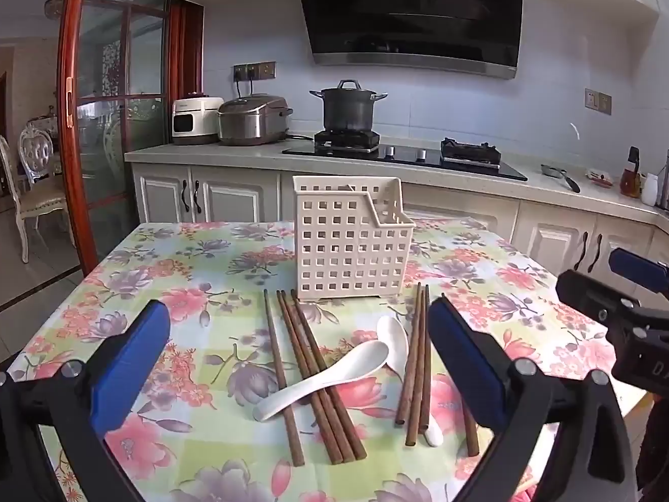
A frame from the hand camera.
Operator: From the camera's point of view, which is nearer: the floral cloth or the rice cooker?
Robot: floral cloth
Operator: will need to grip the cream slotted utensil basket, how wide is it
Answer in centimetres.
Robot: 14.4
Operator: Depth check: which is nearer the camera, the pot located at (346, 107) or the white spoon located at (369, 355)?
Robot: white spoon
